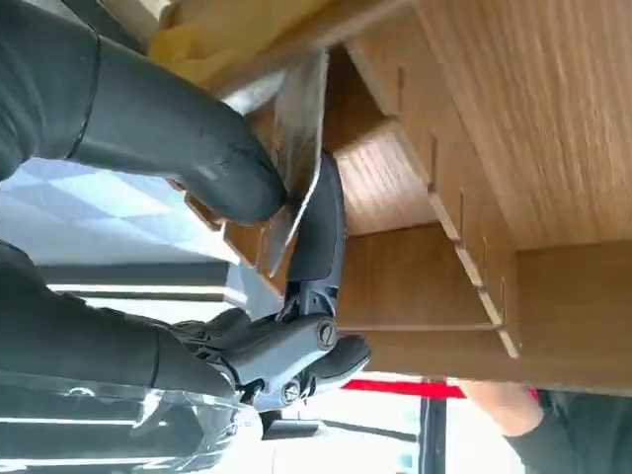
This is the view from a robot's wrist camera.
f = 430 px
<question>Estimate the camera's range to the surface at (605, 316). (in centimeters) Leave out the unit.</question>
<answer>20</answer>
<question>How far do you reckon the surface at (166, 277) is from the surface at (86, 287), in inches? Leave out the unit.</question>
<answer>43</answer>
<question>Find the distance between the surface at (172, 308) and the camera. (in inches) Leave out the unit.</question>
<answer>142</answer>
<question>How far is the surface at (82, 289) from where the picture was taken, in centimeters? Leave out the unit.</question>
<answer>418</answer>
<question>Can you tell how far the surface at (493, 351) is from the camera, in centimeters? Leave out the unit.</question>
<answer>21</answer>
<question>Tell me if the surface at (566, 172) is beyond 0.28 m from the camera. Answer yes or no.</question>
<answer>no</answer>
